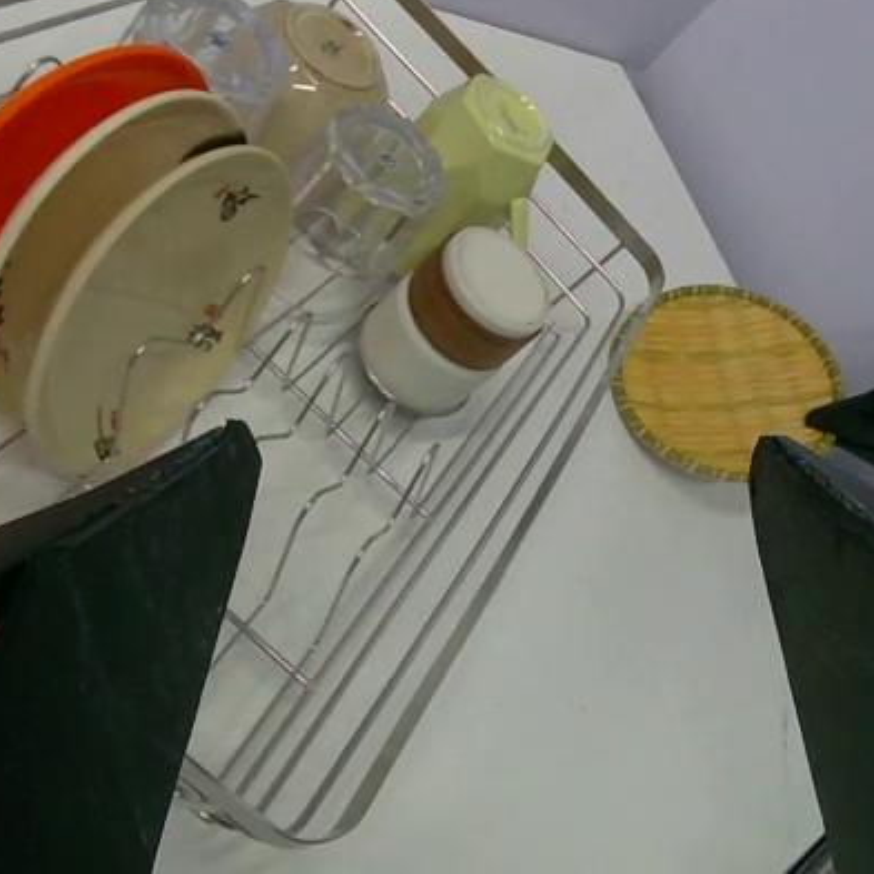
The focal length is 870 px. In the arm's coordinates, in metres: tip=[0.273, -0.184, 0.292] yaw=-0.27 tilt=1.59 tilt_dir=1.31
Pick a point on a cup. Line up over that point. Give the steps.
Cup: pixel (472, 308)
Where the gripper would land: (43, 779)
Gap right in the image ≈ 0.095 m
Gap up in the image ≈ 0.208 m
Image right, in the arm's axes = (cos(yaw), sin(yaw)) = (cos(-0.27), sin(-0.27)) = (0.964, -0.267)
Image up, in the arm's axes = (-sin(yaw), cos(yaw)) = (0.267, 0.964)
Move = gap right · image right + gap up · image up = 0.095 · (0.964, -0.267) + 0.208 · (0.267, 0.964) = (0.147, 0.175) m
Target = tip + move = (0.273, -0.184) + (0.147, 0.175) = (0.420, -0.009) m
Distance to move = √(0.147² + 0.175²) = 0.229 m
Lined up before moving (within 0.02 m)? 0.229 ≥ 0.02, so no
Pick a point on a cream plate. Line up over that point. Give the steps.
Cream plate: pixel (161, 274)
Where the gripper would land: (43, 779)
Gap right in the image ≈ -0.038 m, after correcting for the viewing angle (in raw pixels, the point is right of the landing spot)
Gap up in the image ≈ 0.168 m
Image right, in the arm's axes = (cos(yaw), sin(yaw)) = (cos(-0.27), sin(-0.27)) = (0.964, -0.267)
Image up, in the arm's axes = (-sin(yaw), cos(yaw)) = (0.267, 0.964)
Move = gap right · image right + gap up · image up = -0.038 · (0.964, -0.267) + 0.168 · (0.267, 0.964) = (0.008, 0.172) m
Target = tip + move = (0.273, -0.184) + (0.008, 0.172) = (0.281, -0.012) m
Distance to move = √(0.008² + 0.172²) = 0.172 m
Lined up before moving (within 0.02 m)? 0.172 ≥ 0.02, so no
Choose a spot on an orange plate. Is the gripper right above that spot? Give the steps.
Orange plate: pixel (32, 130)
Where the gripper would land: (43, 779)
Gap right in the image ≈ -0.098 m
Gap up in the image ≈ 0.156 m
Image right, in the arm's axes = (cos(yaw), sin(yaw)) = (cos(-0.27), sin(-0.27)) = (0.964, -0.267)
Image up, in the arm's axes = (-sin(yaw), cos(yaw)) = (0.267, 0.964)
Move = gap right · image right + gap up · image up = -0.098 · (0.964, -0.267) + 0.156 · (0.267, 0.964) = (-0.053, 0.177) m
Target = tip + move = (0.273, -0.184) + (-0.053, 0.177) = (0.220, -0.007) m
Distance to move = √((-0.053)² + 0.177²) = 0.185 m
Lined up (within 0.02 m)? 0.185 ≥ 0.02, so no
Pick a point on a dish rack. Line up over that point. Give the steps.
Dish rack: pixel (392, 519)
Where the gripper would land: (43, 779)
Gap right in the image ≈ 0.123 m
Gap up in the image ≈ 0.148 m
Image right, in the arm's axes = (cos(yaw), sin(yaw)) = (cos(-0.27), sin(-0.27)) = (0.964, -0.267)
Image up, in the arm's axes = (-sin(yaw), cos(yaw)) = (0.267, 0.964)
Move = gap right · image right + gap up · image up = 0.123 · (0.964, -0.267) + 0.148 · (0.267, 0.964) = (0.158, 0.110) m
Target = tip + move = (0.273, -0.184) + (0.158, 0.110) = (0.431, -0.074) m
Distance to move = √(0.158² + 0.110²) = 0.193 m
Lined up before moving (within 0.02 m)? 0.193 ≥ 0.02, so no
